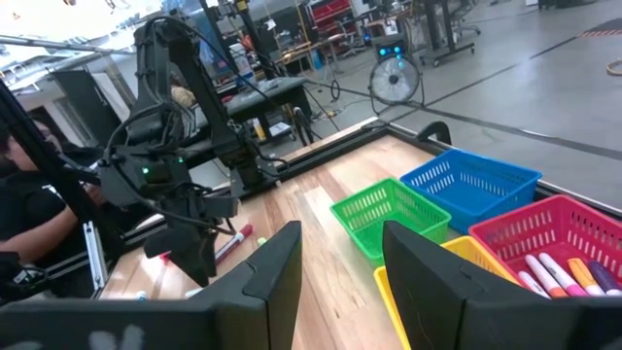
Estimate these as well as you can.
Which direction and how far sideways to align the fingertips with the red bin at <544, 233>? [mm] 251 right
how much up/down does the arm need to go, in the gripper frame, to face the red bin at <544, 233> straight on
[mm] 127 down
